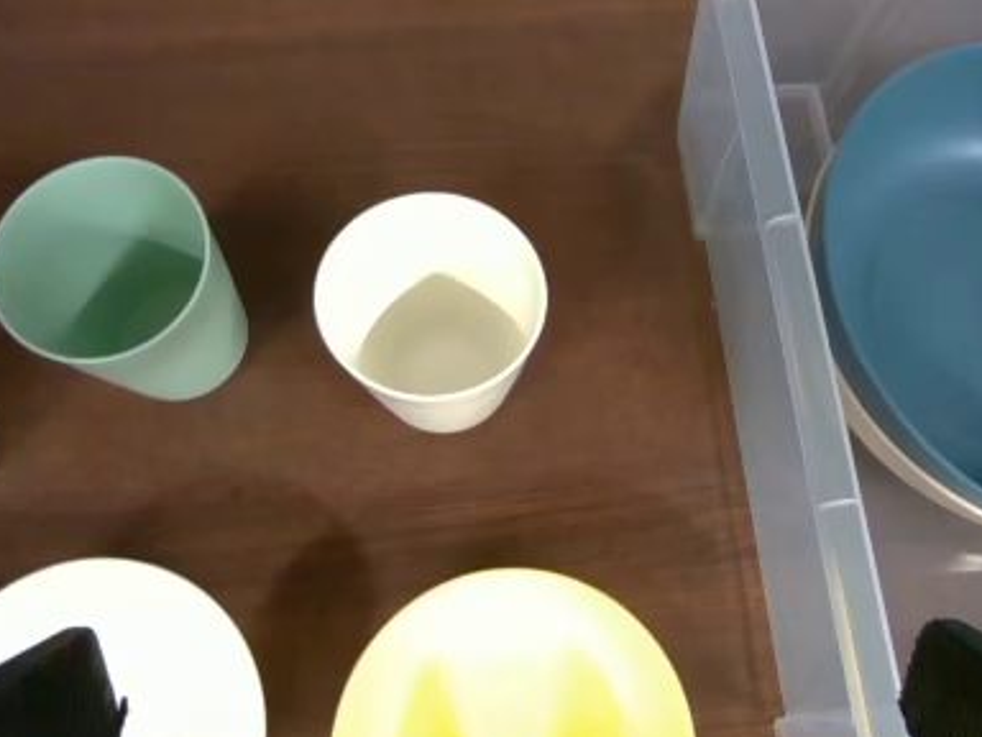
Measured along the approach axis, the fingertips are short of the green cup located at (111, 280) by twenty-five centimetres.
